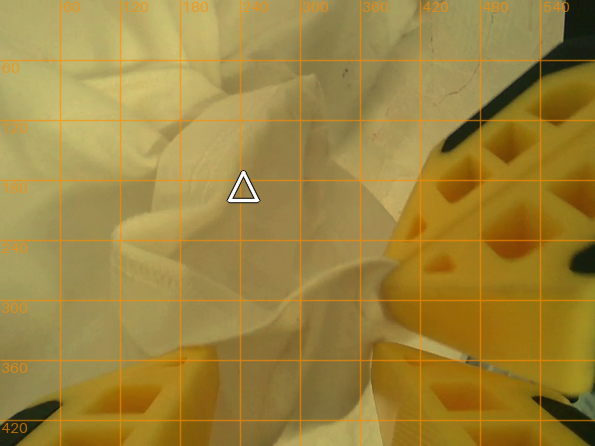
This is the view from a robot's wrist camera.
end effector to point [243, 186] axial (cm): 4
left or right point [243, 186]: left
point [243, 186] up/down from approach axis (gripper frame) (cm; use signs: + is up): 3
